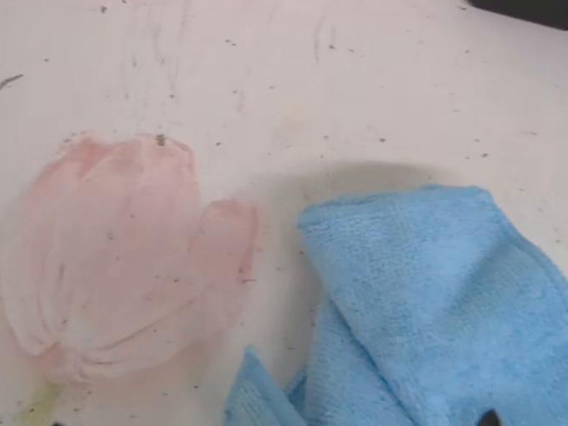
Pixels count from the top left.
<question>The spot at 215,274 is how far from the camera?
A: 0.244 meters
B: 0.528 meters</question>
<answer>A</answer>
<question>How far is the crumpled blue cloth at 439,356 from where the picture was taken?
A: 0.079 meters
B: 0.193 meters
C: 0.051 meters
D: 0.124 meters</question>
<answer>B</answer>
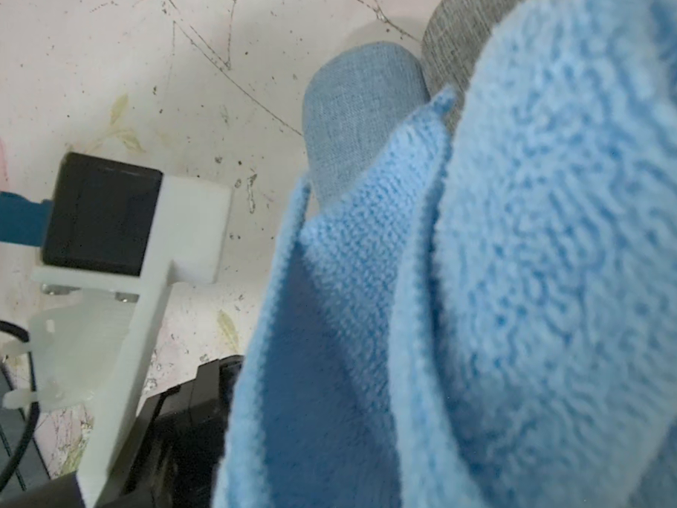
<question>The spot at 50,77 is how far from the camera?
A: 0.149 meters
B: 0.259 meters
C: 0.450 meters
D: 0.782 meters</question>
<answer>C</answer>
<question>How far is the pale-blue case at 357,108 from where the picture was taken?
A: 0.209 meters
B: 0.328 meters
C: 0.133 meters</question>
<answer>A</answer>
